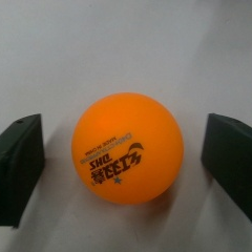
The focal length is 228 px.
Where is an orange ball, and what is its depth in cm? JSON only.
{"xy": [127, 147], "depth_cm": 6.4}
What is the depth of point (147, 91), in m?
0.119
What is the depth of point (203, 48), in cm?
13.2
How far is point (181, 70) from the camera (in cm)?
12.5
